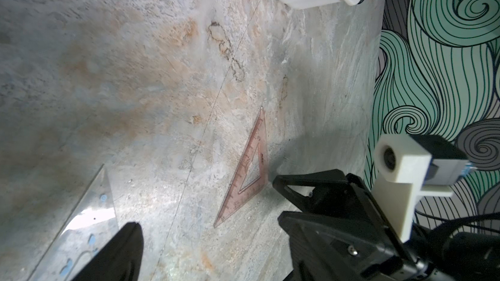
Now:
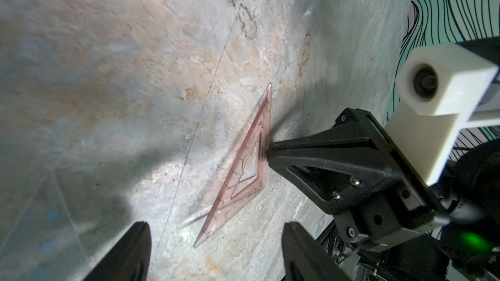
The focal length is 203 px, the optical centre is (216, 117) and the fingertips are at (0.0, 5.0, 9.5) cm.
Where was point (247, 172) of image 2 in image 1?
[238, 185]
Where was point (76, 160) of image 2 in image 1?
[121, 161]
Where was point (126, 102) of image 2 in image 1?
[154, 124]
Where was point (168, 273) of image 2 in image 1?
[173, 262]
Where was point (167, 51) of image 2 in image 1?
[182, 91]
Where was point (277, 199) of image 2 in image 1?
[264, 212]
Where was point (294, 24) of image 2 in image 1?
[274, 70]
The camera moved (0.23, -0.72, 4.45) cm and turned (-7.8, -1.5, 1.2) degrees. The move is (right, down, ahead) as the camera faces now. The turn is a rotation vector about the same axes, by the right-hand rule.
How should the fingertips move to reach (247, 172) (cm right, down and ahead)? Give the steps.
In image 1: (238, 185)
Lens distortion: small, but non-square pixels can throw off triangulation
Depth by eye ≈ 16.3 cm
Right of the camera ≈ 2.5 cm
Down from the camera ≈ 4.2 cm
Offset = (right, down, depth) − fingertips = (2.5, 4.2, 16.3) − (0.0, 5.0, 9.5) = (2.5, -0.8, 6.8) cm
Between the fingers? no
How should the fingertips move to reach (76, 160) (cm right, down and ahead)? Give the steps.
In image 1: (121, 161)
Lens distortion: small
Without the rotation = (121, 161) rotated by (7.8, 1.5, -1.2) degrees = (130, 134)
Parallax in x = 130 − 76 = 54 px
Pixels from centre = 130 − 216 = -86 px
Depth = (focal length × move right − pixels from centre × move ahead) / parallax = (203 × 0.23 − (-86) × 4.45) / 54 = (46.69 − (-382.7)) / 54 = 429.39 / 54 = 8.0 cm
Right of the camera = (x − centre x) × depth / focal length = (76 − 216) × 8.0 / 203 = -5.5 cm
Down from the camera = (y − centre y) × depth / focal length = (160 − 117) × 8.0 / 203 = 1.7 cm
Offset = (right, down, depth) − fingertips = (-5.5, 1.7, 8.0) − (0.0, 5.0, 9.5) = (-5.5, -3.3, -1.5) cm
Between the fingers? no
